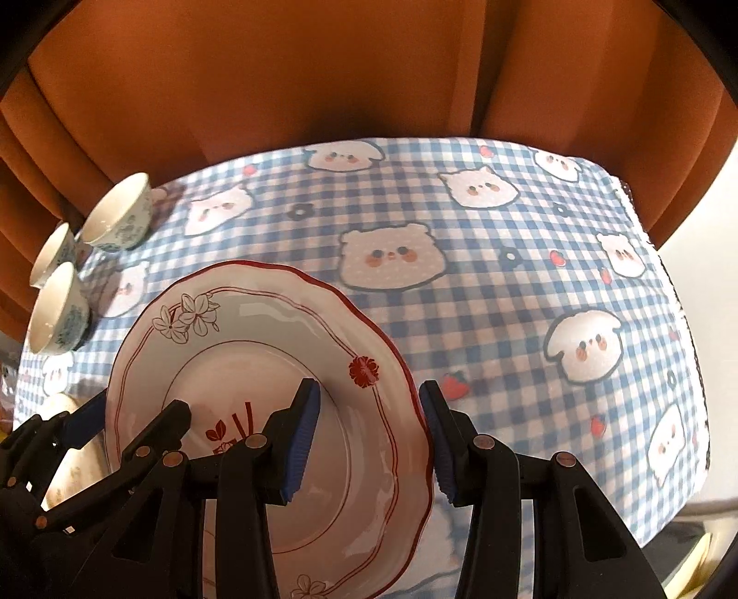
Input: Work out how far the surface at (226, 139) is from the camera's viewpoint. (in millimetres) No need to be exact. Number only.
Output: 317
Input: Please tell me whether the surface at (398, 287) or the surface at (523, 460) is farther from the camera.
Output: surface at (398, 287)
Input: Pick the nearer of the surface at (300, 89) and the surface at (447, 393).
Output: surface at (447, 393)
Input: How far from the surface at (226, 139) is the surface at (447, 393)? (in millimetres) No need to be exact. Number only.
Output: 428
